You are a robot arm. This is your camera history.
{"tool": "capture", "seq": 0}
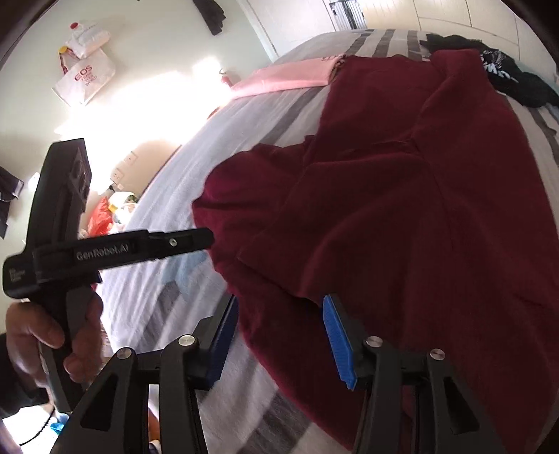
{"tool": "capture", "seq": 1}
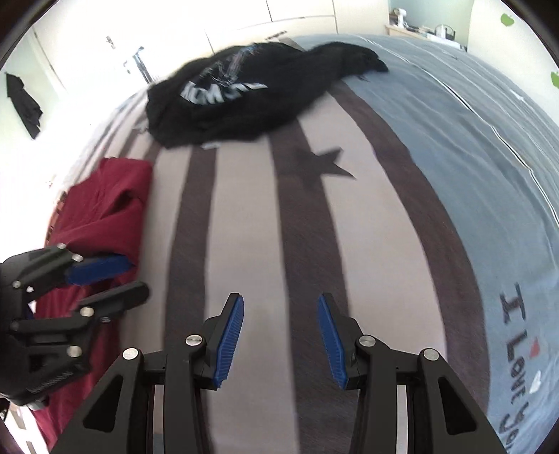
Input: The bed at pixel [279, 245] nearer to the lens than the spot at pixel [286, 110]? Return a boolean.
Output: True
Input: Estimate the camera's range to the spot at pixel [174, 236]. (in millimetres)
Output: 195 millimetres.
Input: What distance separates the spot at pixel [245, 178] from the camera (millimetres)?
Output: 213 millimetres.
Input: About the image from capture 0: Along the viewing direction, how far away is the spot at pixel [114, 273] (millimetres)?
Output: 394 millimetres.
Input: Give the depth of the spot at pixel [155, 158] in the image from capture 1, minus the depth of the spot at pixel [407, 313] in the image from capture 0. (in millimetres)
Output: 150 millimetres.
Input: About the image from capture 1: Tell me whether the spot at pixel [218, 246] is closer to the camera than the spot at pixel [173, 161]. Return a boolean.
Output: True
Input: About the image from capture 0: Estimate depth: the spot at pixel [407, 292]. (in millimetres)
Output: 143 millimetres.
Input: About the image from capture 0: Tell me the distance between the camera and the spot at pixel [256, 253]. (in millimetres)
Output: 217 millimetres.
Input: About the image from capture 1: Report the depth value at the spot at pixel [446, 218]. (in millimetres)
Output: 149 millimetres.
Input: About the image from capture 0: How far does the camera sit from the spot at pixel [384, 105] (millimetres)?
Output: 269 millimetres.
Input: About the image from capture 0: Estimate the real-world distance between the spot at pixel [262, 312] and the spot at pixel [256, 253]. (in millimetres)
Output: 61 millimetres.
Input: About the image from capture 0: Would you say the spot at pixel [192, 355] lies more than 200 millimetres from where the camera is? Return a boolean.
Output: False
